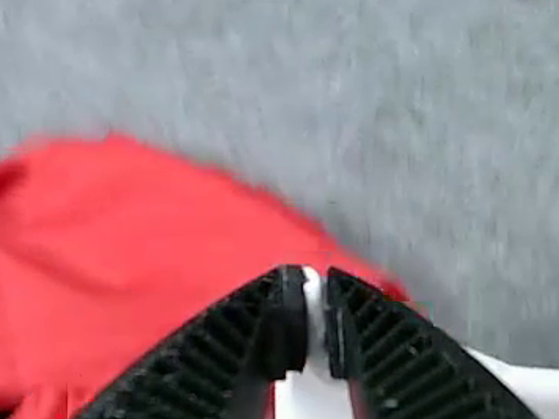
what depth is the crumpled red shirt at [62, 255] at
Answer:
Approximately 28.2 cm.
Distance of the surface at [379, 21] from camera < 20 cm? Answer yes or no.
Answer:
No.
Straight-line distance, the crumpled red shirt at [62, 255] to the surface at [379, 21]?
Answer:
Approximately 17.4 cm.
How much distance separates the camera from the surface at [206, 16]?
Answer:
Approximately 34.8 cm.
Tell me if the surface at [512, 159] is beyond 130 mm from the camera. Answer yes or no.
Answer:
Yes.
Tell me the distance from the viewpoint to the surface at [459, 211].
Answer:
Approximately 28.2 cm.
